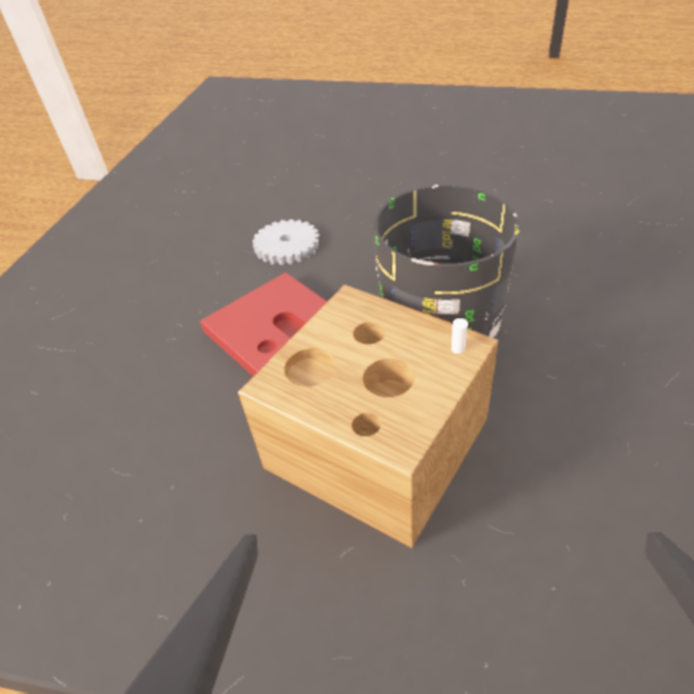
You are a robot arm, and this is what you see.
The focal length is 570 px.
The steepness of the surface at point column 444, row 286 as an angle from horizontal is 89 degrees.
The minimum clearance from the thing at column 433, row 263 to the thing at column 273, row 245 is 7.7 centimetres.
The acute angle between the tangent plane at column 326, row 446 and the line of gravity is 0 degrees.
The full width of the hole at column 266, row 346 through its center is 1.3 centimetres.
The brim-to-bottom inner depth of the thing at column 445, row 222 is 8.3 centimetres.
